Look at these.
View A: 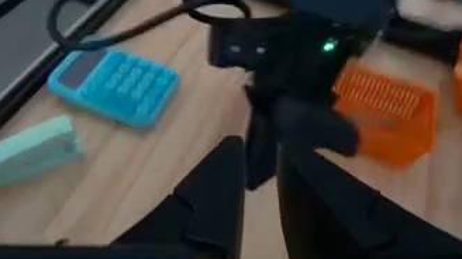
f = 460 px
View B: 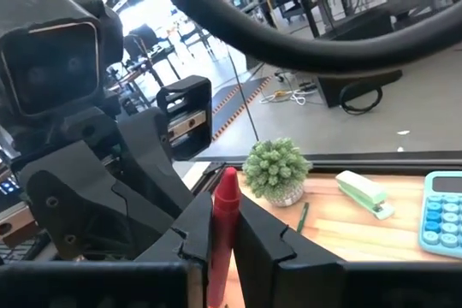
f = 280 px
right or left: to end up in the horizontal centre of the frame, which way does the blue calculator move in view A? right
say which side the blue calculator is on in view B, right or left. right
